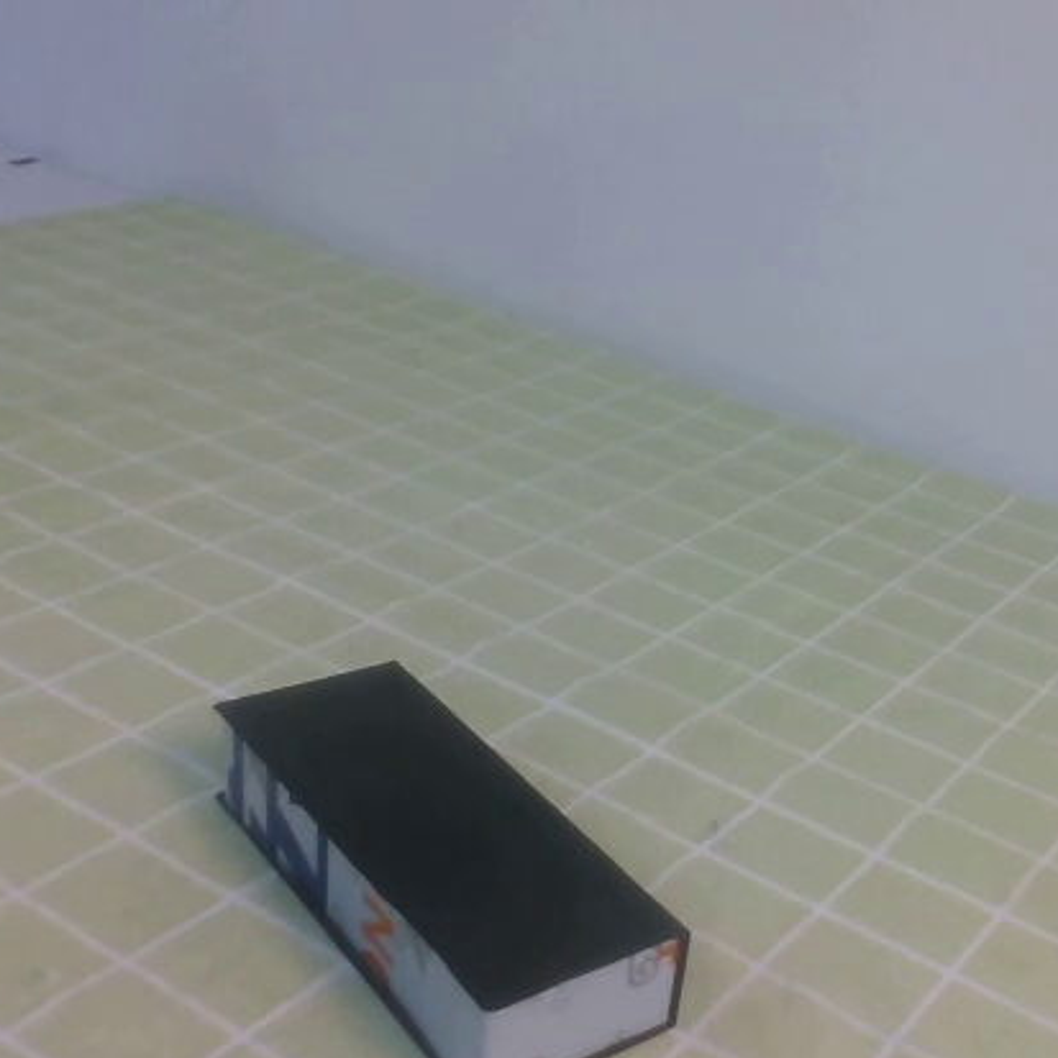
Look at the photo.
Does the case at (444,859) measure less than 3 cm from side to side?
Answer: no
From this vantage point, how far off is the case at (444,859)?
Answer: 46.1 cm
